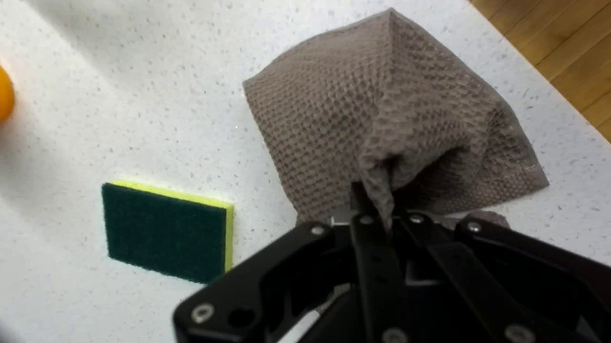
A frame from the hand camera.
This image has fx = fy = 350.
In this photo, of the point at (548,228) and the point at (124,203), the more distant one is the point at (124,203).
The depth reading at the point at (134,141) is 11.1 inches.
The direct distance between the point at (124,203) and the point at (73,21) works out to 5.7 inches.
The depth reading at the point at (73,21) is 10.4 inches.
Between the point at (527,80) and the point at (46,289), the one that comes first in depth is the point at (527,80).
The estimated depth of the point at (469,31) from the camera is 7.9 inches.
